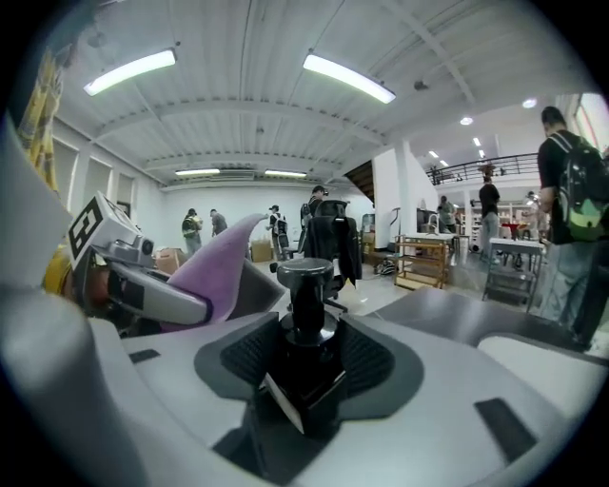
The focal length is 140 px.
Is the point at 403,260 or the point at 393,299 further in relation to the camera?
the point at 403,260

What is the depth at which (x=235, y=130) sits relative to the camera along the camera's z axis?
2.160 m

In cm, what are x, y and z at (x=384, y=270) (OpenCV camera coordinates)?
(141.1, 47.6, 243.1)

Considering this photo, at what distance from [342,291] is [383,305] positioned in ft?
2.119

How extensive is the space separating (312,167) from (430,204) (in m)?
3.950

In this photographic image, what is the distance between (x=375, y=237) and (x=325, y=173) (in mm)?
2649

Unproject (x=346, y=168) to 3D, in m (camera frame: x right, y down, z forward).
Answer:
(1.124, -2.194, 3.793)

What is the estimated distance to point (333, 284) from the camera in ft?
4.220

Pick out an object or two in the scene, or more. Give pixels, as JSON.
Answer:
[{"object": "cloth", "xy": [222, 259]}]

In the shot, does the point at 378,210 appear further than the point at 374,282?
Yes

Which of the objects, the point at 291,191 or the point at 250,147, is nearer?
the point at 250,147

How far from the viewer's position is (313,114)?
6.191 feet

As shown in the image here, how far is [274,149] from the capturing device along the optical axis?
3079 mm

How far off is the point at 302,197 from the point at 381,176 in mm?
2678

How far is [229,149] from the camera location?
9.112ft

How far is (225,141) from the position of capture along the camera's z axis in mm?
2429

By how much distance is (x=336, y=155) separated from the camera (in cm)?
348.4

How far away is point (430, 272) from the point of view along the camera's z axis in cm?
194.6
